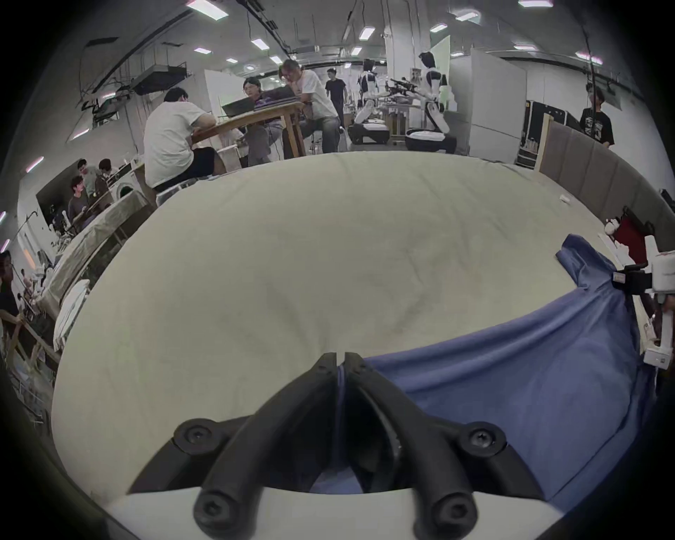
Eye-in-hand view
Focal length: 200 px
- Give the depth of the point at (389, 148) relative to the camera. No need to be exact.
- Relative to the camera, the point at (389, 148) sits at a depth of 265 centimeters.
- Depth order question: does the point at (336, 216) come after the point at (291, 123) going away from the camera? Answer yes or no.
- No
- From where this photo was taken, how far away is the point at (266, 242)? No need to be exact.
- The point at (266, 242) sits 31 centimeters from the camera.
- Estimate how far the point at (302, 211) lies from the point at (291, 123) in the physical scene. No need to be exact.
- From the point at (291, 123) to the point at (302, 211) it is 133 centimeters.
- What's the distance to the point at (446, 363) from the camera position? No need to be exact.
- Along the camera's viewing axis, the point at (446, 363) is 14 centimeters out.
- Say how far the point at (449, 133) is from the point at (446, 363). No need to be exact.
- Straight-line distance, the point at (449, 133) to the point at (446, 363): 311 centimeters.
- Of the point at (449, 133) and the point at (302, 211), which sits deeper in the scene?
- Between the point at (449, 133) and the point at (302, 211), the object deeper in the scene is the point at (449, 133).
